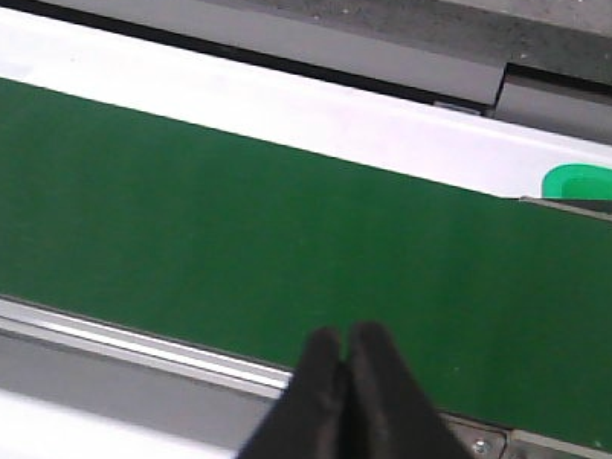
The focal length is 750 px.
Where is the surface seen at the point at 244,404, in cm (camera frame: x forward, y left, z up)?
(38.4, 3.0, -8.7)

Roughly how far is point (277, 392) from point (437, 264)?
0.104m

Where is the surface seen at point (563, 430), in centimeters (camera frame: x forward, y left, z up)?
(31.0, -10.6, -8.2)

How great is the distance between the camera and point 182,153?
16.38 inches

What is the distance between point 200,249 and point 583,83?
0.357 m

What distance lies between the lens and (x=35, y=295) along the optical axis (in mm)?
335

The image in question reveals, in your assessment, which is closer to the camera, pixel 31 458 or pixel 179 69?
pixel 31 458

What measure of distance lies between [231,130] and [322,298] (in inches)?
9.20

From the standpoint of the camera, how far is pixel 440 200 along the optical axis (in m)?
0.409

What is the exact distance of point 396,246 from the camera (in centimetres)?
38.0

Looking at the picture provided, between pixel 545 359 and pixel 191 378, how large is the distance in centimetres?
15.7

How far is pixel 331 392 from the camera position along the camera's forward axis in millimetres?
92

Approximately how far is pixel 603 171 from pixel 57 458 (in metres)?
0.378

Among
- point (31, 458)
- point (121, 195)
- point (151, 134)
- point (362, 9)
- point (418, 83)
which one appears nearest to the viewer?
point (31, 458)

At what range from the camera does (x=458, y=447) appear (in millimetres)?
78

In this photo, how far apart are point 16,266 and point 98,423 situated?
0.280 feet

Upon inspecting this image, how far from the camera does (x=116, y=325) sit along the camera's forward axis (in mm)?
329

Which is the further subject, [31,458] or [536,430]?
[31,458]

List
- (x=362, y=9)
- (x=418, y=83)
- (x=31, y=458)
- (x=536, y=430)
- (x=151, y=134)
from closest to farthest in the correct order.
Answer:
(x=536, y=430) → (x=31, y=458) → (x=151, y=134) → (x=362, y=9) → (x=418, y=83)

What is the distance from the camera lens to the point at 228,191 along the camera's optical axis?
0.397 m

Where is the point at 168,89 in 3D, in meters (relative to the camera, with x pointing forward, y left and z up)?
(0.577, 0.105, 0.108)

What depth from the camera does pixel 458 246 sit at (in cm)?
38.5

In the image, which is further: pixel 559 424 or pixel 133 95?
pixel 133 95
